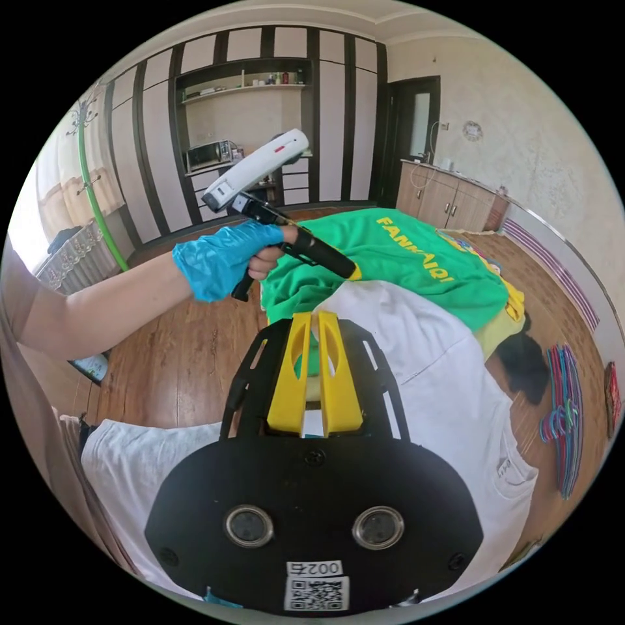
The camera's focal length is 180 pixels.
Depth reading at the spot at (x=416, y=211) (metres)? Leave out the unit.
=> 2.21
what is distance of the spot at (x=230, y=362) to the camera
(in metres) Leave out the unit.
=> 1.27
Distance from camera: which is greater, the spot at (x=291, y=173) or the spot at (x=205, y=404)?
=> spot at (x=291, y=173)
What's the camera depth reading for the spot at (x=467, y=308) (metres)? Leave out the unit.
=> 0.37
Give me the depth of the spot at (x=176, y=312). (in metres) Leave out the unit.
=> 1.59
